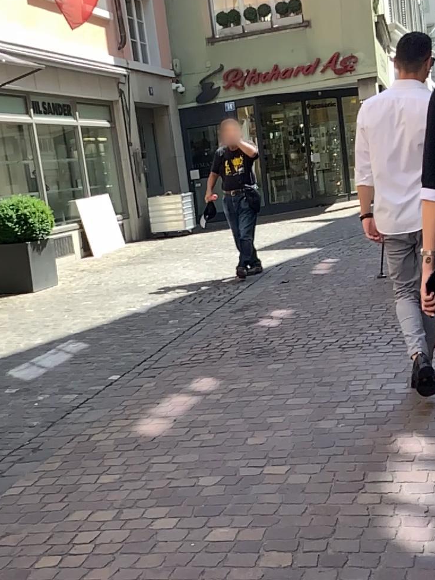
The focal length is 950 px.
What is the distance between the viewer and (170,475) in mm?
4005

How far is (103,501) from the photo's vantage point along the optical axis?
3.78 m

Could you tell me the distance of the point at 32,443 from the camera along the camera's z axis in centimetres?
476

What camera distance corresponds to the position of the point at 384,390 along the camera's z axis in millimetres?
4929

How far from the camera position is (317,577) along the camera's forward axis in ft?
9.41

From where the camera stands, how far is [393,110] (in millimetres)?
4539
